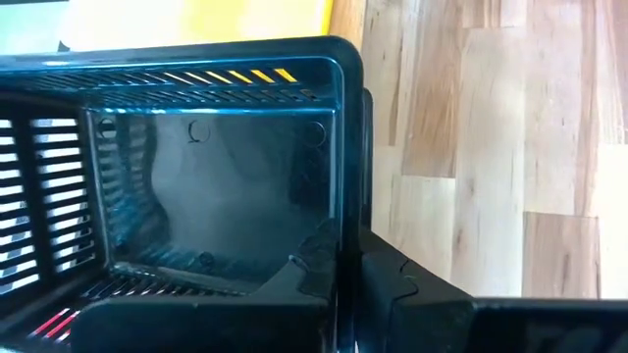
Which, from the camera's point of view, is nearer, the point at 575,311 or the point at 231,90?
the point at 575,311

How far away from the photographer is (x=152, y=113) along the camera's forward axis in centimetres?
19.2

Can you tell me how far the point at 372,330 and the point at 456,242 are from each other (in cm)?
17.4

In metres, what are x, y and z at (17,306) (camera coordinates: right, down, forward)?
(-0.164, 0.070, 0.173)

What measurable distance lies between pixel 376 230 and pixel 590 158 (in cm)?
15.2

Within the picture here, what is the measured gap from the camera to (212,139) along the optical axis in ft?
0.604

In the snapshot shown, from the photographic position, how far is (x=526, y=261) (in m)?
0.210

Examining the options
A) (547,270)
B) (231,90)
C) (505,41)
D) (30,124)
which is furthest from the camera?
(505,41)

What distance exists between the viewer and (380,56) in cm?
25.9

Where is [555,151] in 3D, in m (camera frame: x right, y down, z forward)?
(0.165, -0.019, 0.217)

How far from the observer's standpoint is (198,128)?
18.6 cm

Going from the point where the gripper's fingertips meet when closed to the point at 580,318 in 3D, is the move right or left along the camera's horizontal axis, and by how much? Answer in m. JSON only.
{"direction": "right", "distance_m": 0.019}

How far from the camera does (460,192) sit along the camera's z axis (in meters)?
0.227

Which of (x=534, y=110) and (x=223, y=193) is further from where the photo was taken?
(x=534, y=110)

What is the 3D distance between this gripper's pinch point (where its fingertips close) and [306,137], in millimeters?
72

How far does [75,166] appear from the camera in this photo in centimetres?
19.9

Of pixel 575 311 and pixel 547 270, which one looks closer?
pixel 575 311

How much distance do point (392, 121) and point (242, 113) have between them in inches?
4.83

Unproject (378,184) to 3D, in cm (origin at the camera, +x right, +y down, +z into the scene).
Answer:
(4.7, 0.4, 24.1)

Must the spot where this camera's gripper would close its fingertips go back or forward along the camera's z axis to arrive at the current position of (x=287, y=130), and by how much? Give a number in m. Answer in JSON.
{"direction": "forward", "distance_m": 0.060}

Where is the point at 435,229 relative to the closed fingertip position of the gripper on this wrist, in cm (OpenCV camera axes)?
(7.5, 1.7, 11.7)

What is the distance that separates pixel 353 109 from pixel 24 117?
19.4cm

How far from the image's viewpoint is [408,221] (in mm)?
232

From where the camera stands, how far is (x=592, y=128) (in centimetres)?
21.5

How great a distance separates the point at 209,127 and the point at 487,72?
0.670 feet

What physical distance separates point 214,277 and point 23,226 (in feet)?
0.361

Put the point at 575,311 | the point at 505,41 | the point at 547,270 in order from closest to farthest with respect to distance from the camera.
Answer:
the point at 575,311 < the point at 547,270 < the point at 505,41
